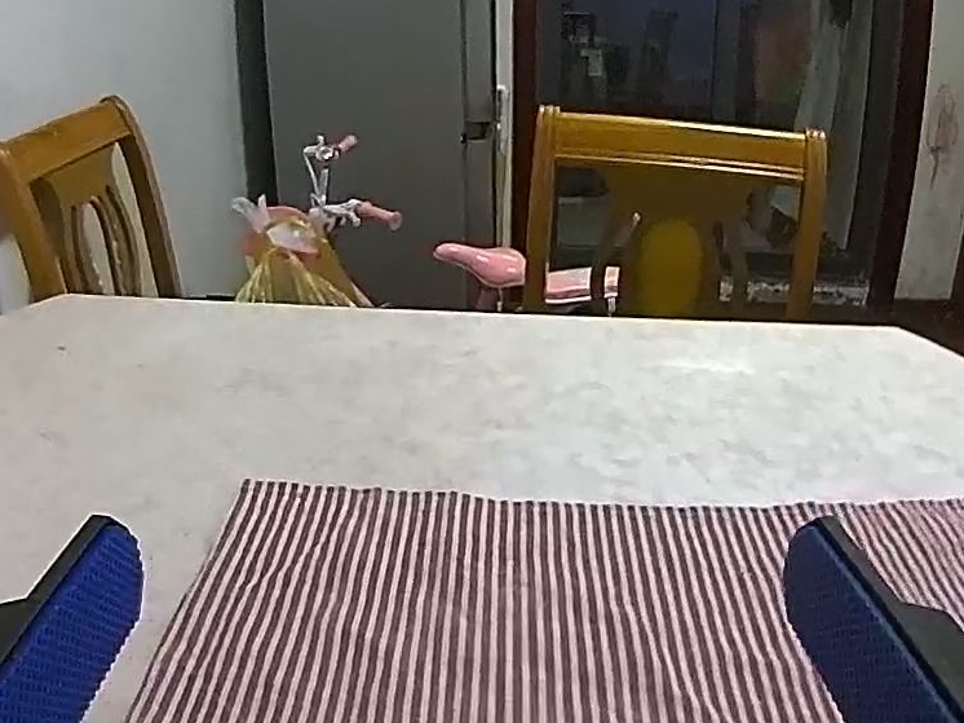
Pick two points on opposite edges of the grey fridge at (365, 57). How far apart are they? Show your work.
Actual size ~ 59.7 cm
Edges: (266, 57), (507, 57)
Apparent size = 507 - 266 = 241 px
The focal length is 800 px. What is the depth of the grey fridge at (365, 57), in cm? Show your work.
Distance from the camera = focal length * actual size / apparent size = 800 * 59.7 / 241 = 198.2 cm
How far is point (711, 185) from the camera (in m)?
1.012
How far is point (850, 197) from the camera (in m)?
2.845
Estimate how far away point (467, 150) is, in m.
1.951
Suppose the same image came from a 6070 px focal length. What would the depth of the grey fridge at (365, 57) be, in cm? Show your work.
Distance from the camera = focal length * actual size / apparent size = 6070 * 59.7 / 241 = 1503.6 cm
